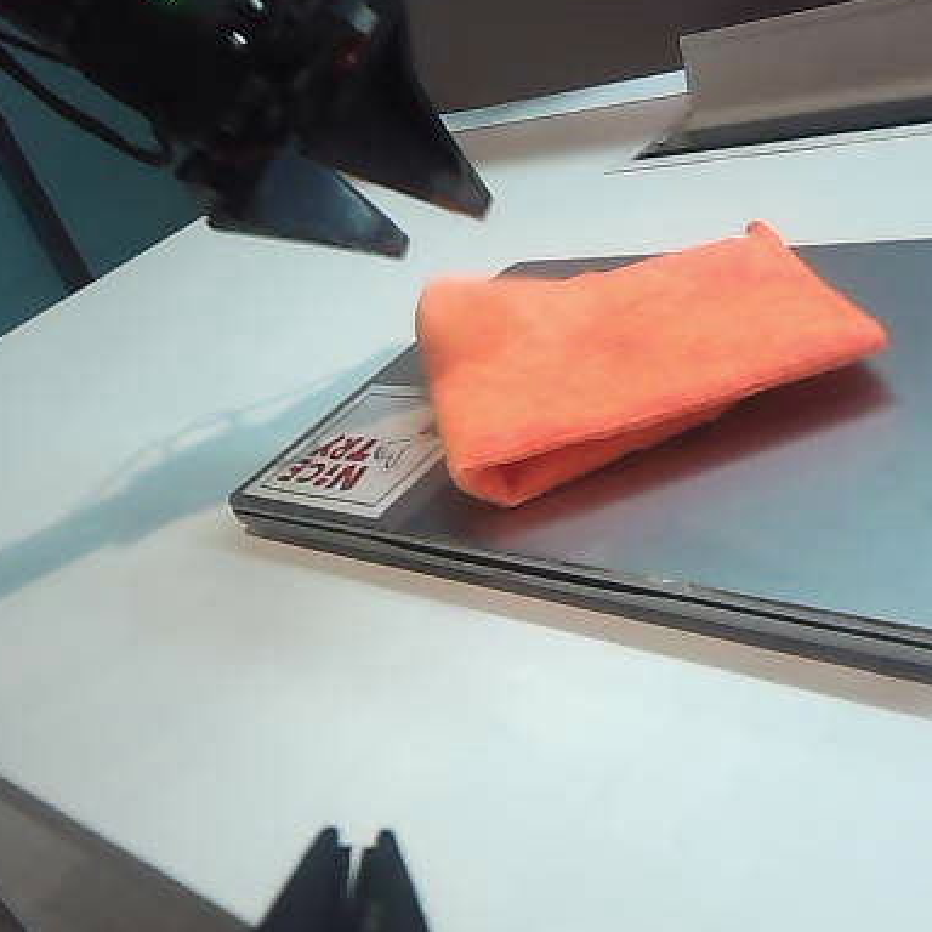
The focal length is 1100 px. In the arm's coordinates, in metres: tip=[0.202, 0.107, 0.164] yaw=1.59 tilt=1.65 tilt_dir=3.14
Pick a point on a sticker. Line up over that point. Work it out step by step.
Sticker: pixel (377, 450)
Spot straight below the gripper: below the picture
Error right in the picture ≈ -0.077 m
Error up in the picture ≈ 0.355 m
Picture right, in the arm's axes = (cos(yaw), sin(yaw)) = (cos(1.59), sin(1.59)) = (-0.019, 1.000)
Picture up, in the arm's axes = (-sin(yaw), cos(yaw)) = (-1.000, -0.019)
Move = error right * picture right + error up * picture up = -0.077 * (-0.019, 1.000) + 0.355 * (-1.000, -0.019) = (-0.354, -0.084) m
Goal = tip + move = (0.202, 0.107) + (-0.354, -0.084) = (-0.152, 0.023) m
Distance to move = sqrt((-0.354)^2 + (-0.084)^2) = 0.364 m
Already lined up (within 0.02 m)? 0.364 >= 0.02, so no
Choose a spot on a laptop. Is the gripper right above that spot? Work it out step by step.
Laptop: pixel (877, 513)
Spot straight below the gripper: below the picture
Error right in the picture ≈ 0.093 m
Error up in the picture ≈ 0.217 m
Picture right, in the arm's axes = (cos(yaw), sin(yaw)) = (cos(1.59), sin(1.59)) = (-0.019, 1.000)
Picture up, in the arm's axes = (-sin(yaw), cos(yaw)) = (-1.000, -0.019)
Move = error right * picture right + error up * picture up = 0.093 * (-0.019, 1.000) + 0.217 * (-1.000, -0.019) = (-0.219, 0.089) m
Goal = tip + move = (0.202, 0.107) + (-0.219, 0.089) = (-0.017, 0.196) m
Distance to move = sqrt((-0.219)^2 + 0.089^2) = 0.236 m
Lined up (within 0.02 m)? 0.236 >= 0.02, so no
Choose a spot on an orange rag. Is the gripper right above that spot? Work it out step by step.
Orange rag: pixel (564, 377)
Spot straight below the gripper: below the picture
Error right in the picture ≈ 0.010 m
Error up in the picture ≈ 0.323 m
Picture right, in the arm's axes = (cos(yaw), sin(yaw)) = (cos(1.59), sin(1.59)) = (-0.019, 1.000)
Picture up, in the arm's axes = (-sin(yaw), cos(yaw)) = (-1.000, -0.019)
Move = error right * picture right + error up * picture up = 0.010 * (-0.019, 1.000) + 0.323 * (-1.000, -0.019) = (-0.323, 0.004) m
Goal = tip + move = (0.202, 0.107) + (-0.323, 0.004) = (-0.121, 0.111) m
Distance to move = sqrt((-0.323)^2 + 0.004^2) = 0.323 m
Lined up (within 0.02 m)? 0.323 >= 0.02, so no
